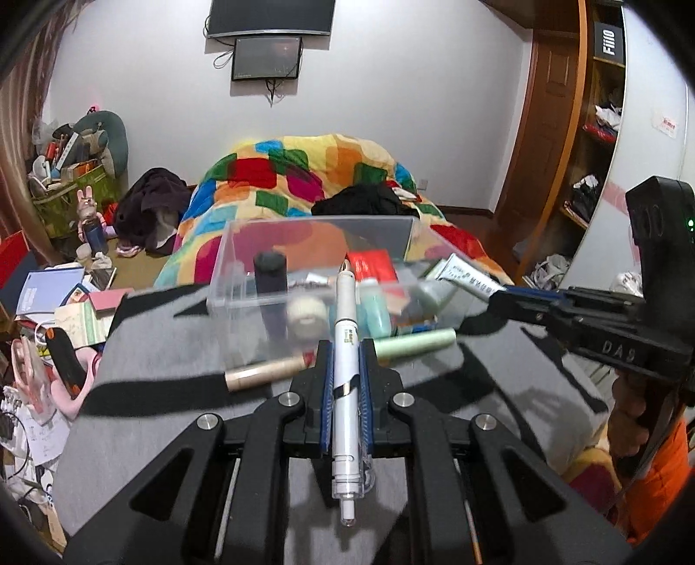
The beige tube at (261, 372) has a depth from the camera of 7.7 in.
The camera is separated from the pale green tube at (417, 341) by 9.3 in.
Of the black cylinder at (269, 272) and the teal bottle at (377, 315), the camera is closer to the black cylinder.
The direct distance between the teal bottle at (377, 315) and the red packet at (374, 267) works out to 4.4 in.
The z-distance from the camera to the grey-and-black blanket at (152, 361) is 7.5 in.
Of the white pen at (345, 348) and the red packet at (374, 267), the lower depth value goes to the white pen.
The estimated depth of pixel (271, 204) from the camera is 27.5 in.
